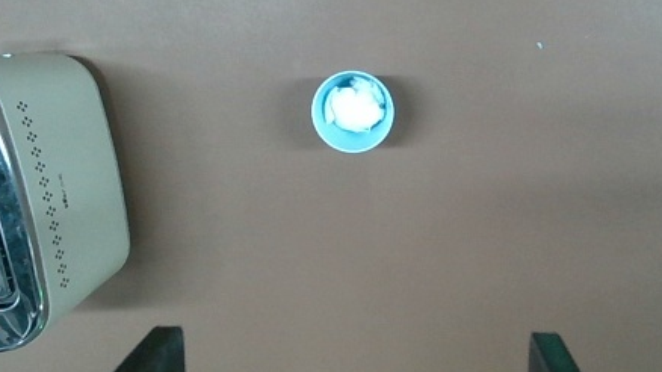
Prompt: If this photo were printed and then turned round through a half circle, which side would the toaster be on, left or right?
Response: right

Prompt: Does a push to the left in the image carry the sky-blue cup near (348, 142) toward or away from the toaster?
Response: toward

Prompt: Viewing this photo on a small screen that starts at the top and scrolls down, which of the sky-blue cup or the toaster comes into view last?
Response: the toaster

